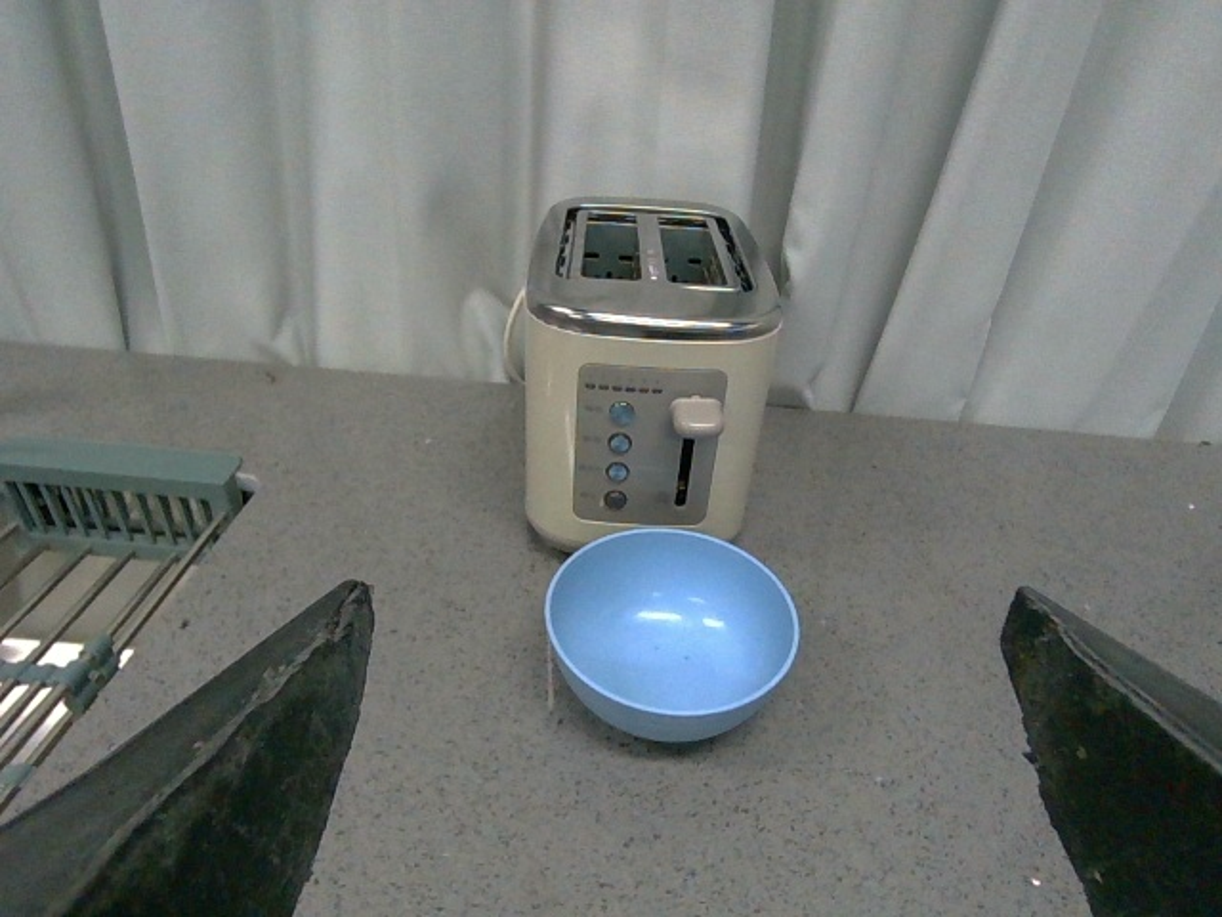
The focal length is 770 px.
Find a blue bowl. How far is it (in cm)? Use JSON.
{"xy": [673, 629], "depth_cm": 46.2}
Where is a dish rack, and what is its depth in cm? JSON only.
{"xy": [107, 524], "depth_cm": 60.9}
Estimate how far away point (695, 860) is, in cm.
34.5
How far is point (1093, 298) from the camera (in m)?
0.638
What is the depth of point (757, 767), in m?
0.390
